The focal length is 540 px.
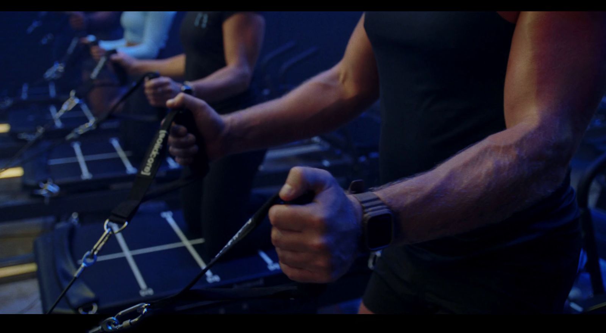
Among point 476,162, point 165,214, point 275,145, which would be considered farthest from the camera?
point 165,214

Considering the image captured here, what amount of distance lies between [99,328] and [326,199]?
65 cm

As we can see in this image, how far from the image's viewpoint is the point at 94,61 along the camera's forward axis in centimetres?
450

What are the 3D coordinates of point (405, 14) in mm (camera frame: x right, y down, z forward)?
(248, -368, 1305)

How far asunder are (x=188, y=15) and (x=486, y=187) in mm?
2291

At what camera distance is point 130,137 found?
4.39m

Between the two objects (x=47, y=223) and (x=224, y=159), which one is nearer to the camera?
(x=224, y=159)

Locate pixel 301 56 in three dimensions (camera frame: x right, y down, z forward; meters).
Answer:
(-0.02, -1.01, 4.98)

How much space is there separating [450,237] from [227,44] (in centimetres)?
173

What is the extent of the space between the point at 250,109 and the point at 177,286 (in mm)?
1368

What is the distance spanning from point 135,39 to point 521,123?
3.85m

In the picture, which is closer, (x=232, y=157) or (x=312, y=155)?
(x=232, y=157)

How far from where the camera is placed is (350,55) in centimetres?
160

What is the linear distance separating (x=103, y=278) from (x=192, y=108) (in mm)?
1557

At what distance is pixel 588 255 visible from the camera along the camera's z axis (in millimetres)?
2104

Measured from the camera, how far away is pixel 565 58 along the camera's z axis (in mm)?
1001

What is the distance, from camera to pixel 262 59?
743 centimetres

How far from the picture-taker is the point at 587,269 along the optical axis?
2.10 metres

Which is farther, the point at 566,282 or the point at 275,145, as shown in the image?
the point at 275,145

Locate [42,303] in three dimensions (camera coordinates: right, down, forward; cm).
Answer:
(-110, 58, 229)

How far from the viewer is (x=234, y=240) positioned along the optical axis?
3.21 ft

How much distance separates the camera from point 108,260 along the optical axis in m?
2.80

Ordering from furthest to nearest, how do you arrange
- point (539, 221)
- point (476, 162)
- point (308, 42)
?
point (308, 42), point (539, 221), point (476, 162)
